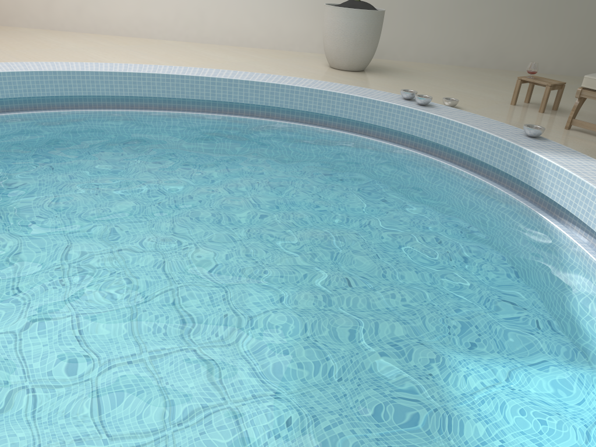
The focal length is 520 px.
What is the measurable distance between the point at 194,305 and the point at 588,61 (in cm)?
674

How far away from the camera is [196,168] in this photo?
3.40 m

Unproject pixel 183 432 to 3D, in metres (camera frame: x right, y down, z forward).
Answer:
(-0.34, 0.61, 1.51)

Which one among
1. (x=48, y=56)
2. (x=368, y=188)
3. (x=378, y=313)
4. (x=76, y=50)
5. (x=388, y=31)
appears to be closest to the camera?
(x=378, y=313)

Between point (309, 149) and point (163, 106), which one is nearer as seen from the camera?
point (309, 149)

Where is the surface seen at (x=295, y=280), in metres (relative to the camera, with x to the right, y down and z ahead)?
(-0.01, 0.25, 2.29)

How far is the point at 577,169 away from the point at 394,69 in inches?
135

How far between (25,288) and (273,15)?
5.27 meters

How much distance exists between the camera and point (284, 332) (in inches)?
77.4

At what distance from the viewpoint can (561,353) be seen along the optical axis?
1995 millimetres

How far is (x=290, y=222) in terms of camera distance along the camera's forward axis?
2.80m

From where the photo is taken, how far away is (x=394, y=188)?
3379 mm

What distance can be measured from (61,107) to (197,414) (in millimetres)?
3597

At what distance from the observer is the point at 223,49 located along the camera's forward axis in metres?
6.27

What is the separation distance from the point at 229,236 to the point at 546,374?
153 cm

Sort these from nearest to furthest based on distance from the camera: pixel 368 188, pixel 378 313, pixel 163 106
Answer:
pixel 378 313 → pixel 368 188 → pixel 163 106

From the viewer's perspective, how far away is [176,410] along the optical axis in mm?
1584

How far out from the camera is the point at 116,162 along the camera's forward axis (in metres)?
3.38

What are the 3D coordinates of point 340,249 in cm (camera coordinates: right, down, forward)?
(21, 13, 258)

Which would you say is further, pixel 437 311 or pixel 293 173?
pixel 293 173

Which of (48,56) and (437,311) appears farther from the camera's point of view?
(48,56)

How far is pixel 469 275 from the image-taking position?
2463mm

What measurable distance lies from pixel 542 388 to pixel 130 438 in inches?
54.2
